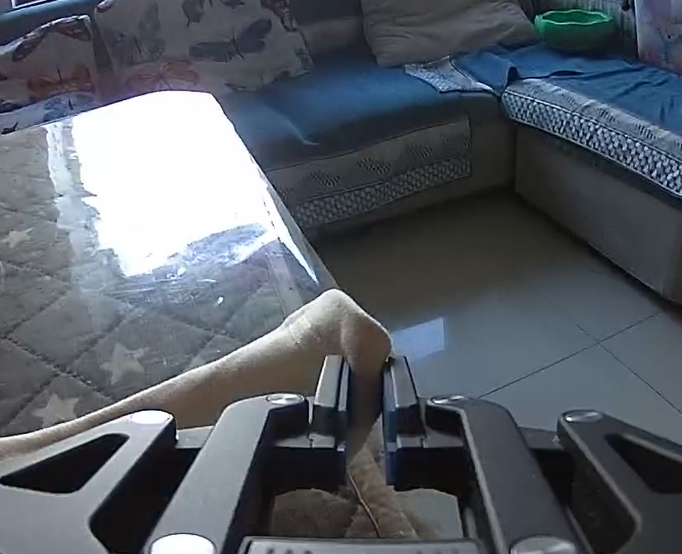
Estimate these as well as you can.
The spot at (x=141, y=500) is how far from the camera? 3.0 in.
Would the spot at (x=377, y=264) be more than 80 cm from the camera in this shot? Yes.
